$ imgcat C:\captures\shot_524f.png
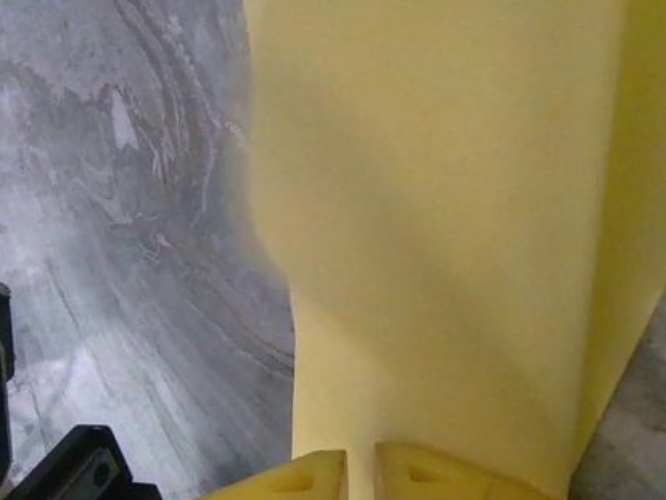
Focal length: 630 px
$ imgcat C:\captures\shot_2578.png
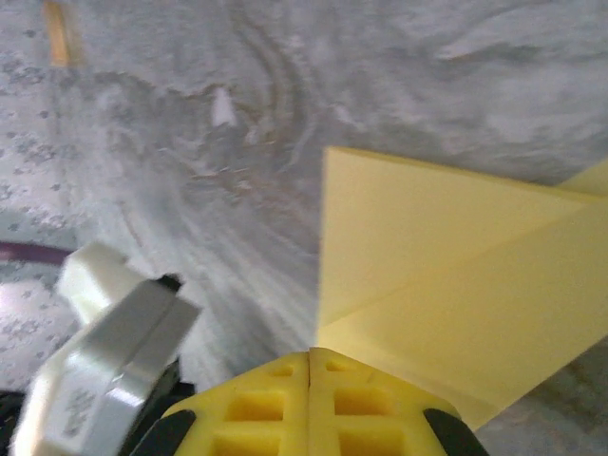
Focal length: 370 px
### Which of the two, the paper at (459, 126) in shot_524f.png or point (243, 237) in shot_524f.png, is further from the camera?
point (243, 237) in shot_524f.png

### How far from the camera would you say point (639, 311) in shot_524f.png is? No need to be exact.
59 mm

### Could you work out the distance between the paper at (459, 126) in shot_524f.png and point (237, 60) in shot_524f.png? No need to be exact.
58 mm

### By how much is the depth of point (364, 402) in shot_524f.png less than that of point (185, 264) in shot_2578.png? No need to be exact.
138 mm

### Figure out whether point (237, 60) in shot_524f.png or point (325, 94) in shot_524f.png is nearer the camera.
point (325, 94) in shot_524f.png

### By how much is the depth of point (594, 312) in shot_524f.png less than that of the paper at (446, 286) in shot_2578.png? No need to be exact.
30 mm

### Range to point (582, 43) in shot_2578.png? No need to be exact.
67 mm

